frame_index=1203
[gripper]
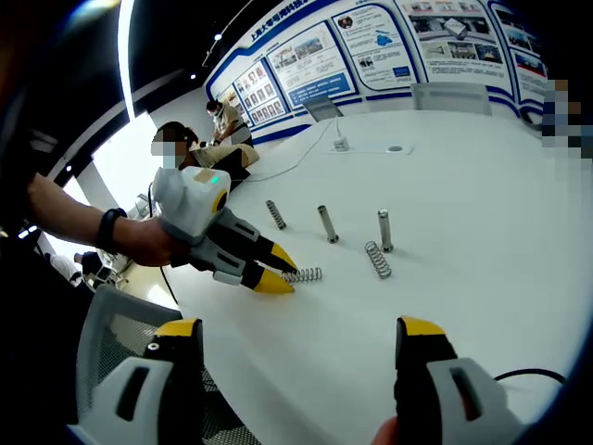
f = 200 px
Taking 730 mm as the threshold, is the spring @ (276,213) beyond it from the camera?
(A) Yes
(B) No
B
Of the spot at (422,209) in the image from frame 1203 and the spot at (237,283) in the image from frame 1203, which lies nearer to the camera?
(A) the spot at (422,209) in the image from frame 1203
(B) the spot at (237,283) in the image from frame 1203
B
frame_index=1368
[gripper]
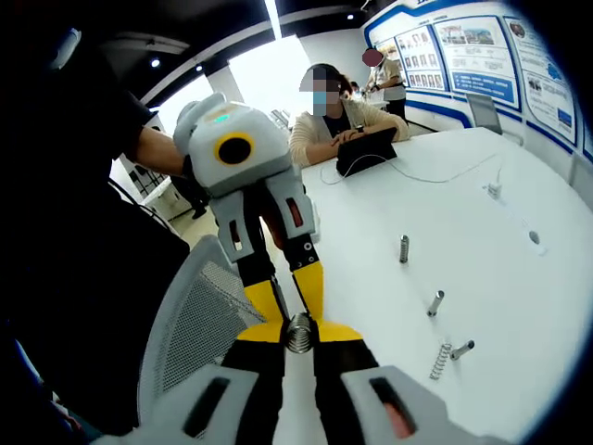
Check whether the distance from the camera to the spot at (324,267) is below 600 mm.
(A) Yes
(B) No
A
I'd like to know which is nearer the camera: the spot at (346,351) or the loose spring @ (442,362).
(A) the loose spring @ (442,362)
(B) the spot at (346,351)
B
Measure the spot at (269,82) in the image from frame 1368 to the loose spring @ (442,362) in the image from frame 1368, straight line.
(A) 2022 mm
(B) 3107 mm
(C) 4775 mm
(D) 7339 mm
C
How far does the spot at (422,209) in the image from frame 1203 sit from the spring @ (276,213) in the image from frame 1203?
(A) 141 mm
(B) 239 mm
B
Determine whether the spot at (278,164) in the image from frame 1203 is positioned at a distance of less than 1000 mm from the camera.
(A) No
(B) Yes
B
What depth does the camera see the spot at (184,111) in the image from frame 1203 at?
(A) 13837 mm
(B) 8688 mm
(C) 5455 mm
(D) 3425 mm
D
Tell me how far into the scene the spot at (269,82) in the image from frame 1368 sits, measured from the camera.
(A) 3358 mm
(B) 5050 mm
A
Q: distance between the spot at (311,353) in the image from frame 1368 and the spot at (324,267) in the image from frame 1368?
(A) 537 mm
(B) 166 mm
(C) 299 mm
B
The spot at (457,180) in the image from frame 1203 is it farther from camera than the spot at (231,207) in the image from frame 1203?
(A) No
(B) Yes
A
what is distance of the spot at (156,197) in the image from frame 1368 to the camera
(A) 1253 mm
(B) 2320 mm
B
